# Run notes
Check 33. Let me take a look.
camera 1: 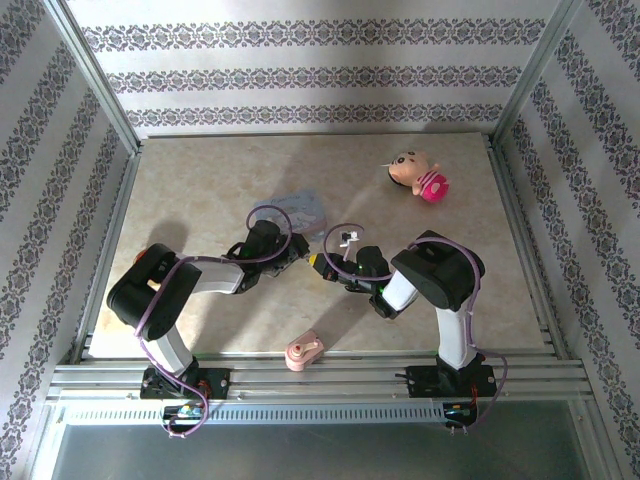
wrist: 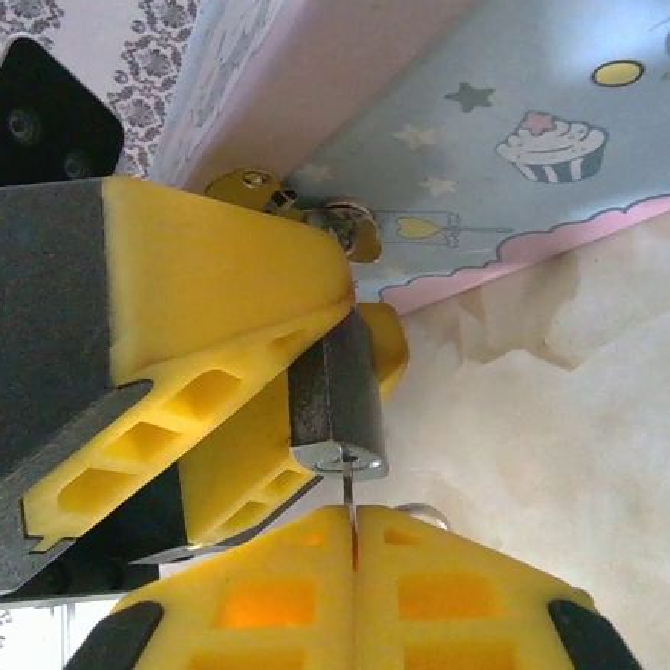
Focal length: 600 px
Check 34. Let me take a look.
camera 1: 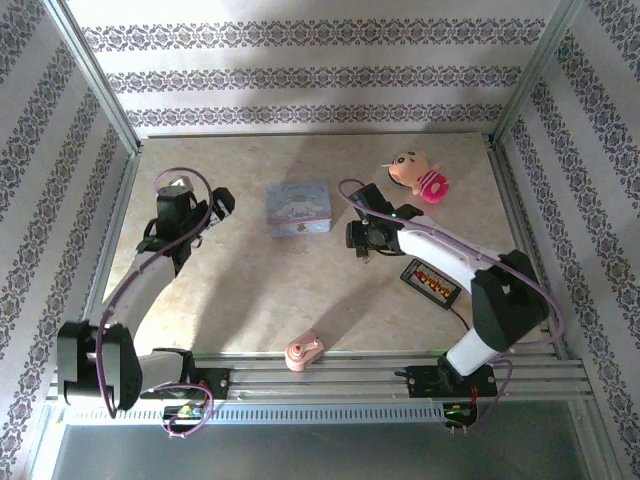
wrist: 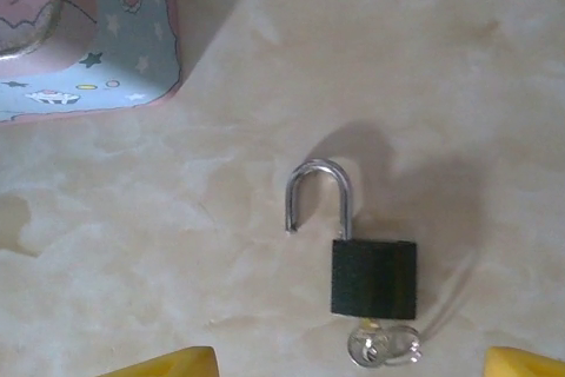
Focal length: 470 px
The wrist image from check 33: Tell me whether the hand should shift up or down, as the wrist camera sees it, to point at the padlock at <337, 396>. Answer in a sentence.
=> In the camera picture, the vertical way to aim at the padlock at <337, 396> is up.
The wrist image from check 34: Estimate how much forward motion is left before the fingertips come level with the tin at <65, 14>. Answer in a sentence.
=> The axial distance from the jaws to the tin at <65, 14> is 6.0 cm.
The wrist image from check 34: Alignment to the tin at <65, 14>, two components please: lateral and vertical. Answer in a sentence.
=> The planar move that aligns the end effector with the tin at <65, 14> is 7.4 cm to the left and 6.3 cm up.
